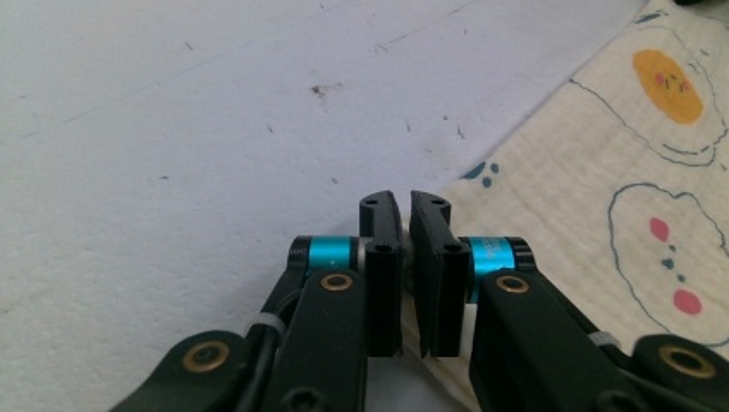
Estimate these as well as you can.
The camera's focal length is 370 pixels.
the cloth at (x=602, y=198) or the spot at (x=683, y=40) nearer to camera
It's the cloth at (x=602, y=198).
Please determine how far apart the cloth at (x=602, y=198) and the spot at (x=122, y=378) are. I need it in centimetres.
Best guess: 15.9 centimetres.
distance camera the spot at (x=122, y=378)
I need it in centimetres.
Depth: 9.0 centimetres.
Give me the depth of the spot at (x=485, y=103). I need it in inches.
It's about 6.2 inches away.
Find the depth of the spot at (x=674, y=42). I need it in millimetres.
It's about 198 millimetres away.
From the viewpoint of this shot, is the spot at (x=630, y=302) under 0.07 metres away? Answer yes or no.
no
